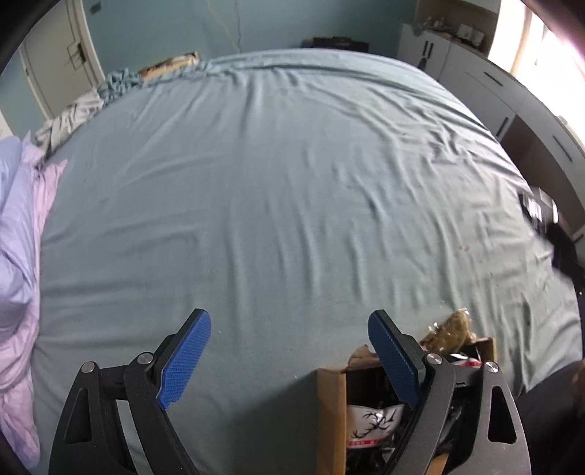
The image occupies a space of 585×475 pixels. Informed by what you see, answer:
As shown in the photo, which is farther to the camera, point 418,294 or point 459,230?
point 459,230

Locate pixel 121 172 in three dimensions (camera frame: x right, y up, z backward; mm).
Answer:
(-322, 147, -322)

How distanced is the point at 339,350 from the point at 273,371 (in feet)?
0.220

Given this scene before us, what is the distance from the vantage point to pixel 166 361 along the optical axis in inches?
2.70

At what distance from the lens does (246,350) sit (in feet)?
0.665

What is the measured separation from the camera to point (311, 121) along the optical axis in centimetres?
37.0

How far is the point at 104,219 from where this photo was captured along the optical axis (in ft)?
0.900

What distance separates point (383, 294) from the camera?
22.9 centimetres

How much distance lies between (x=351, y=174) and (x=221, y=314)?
0.253 metres

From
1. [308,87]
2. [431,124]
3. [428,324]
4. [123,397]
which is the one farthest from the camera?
[308,87]

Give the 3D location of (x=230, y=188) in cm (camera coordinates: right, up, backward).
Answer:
(-8.2, 8.4, -29.3)

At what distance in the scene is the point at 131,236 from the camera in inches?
10.18

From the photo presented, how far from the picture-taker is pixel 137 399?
0.047m

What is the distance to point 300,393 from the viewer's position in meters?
0.184

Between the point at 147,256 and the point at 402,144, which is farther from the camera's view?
the point at 402,144

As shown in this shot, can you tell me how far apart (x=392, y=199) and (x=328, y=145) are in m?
0.137

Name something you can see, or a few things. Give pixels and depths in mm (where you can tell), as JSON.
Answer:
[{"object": "wide blue-grey bed sheet", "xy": [285, 175], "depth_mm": 304}, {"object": "brownish clear bag", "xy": [451, 327]}, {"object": "deer-print packet", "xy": [373, 424], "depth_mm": 130}, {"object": "lilac duvet", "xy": [18, 226]}]

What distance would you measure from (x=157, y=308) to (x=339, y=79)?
0.655 meters
